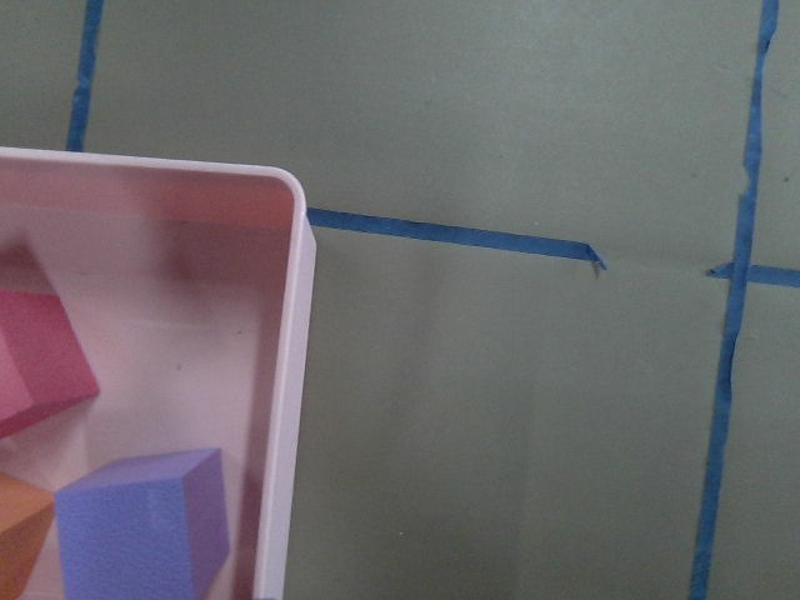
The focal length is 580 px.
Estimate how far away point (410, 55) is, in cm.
34.2
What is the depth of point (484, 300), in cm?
33.8
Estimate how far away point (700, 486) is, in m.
0.34
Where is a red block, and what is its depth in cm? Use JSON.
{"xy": [45, 374], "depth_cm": 29.3}
